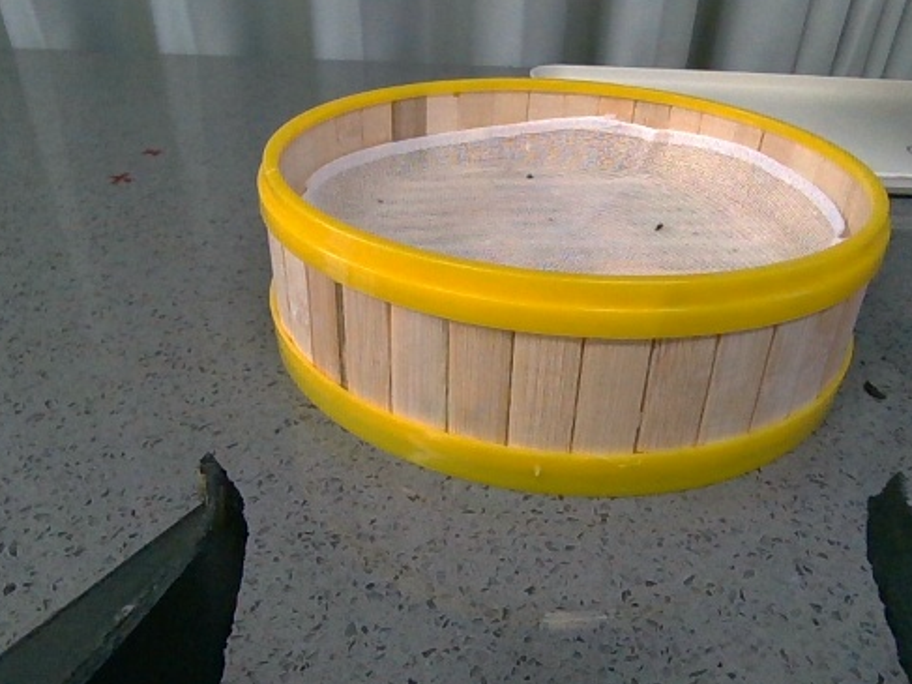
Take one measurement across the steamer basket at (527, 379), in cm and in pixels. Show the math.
Actual size ≈ 17.6 cm
Edges: (275, 266), (858, 308)
Size in the image = √((858 − 275)² + (308 − 266)²) = 585 px
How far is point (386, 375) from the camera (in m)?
0.210
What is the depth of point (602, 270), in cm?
27.3
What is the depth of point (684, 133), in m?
0.351
